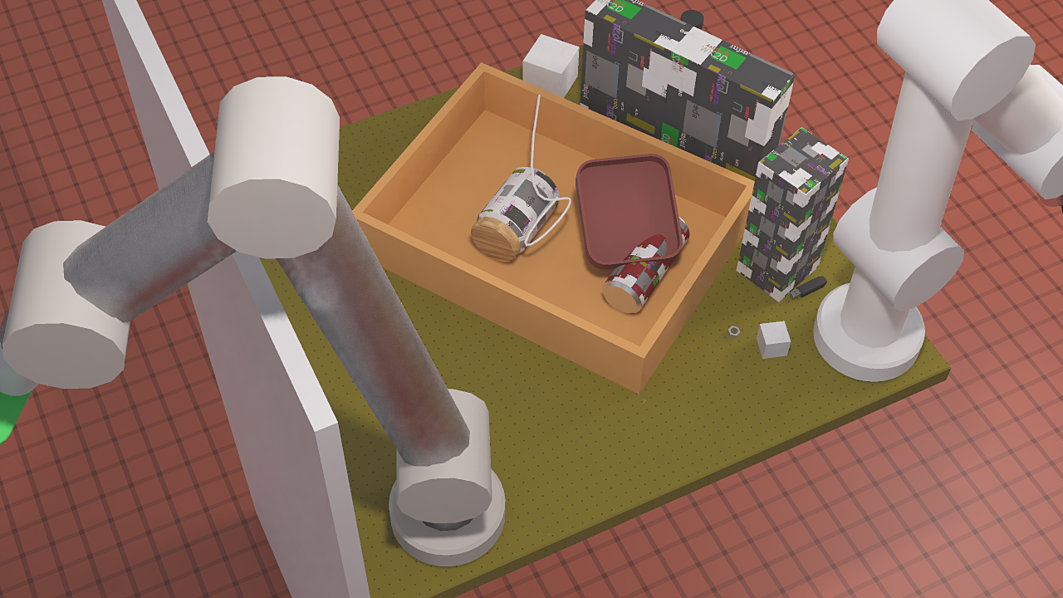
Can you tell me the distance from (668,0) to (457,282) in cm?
184.7

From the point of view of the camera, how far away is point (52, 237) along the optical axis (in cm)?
117.8

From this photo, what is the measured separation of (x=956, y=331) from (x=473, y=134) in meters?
1.32

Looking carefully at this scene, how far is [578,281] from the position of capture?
1772 mm

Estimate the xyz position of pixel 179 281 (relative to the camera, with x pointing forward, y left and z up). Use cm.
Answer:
(114.6, 27.7, 1.4)

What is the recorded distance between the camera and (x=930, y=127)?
4.504 ft

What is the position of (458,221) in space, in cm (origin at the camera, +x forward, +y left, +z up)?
(182.6, 9.2, 9.8)

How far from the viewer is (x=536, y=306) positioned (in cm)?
166.1

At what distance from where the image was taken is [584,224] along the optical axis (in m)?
1.73

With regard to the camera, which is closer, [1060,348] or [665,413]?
[665,413]

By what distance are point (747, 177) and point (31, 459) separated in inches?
59.52

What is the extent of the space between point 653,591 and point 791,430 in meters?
0.93

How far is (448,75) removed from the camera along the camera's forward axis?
323.4 centimetres

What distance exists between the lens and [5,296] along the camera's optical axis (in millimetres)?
2863

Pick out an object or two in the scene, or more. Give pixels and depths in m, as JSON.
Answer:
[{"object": "box", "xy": [683, 85], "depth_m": 1.767}, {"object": "cube", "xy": [773, 340], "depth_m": 1.692}]

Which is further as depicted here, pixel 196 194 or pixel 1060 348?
pixel 1060 348

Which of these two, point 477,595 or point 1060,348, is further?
point 1060,348

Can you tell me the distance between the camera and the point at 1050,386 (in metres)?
2.77
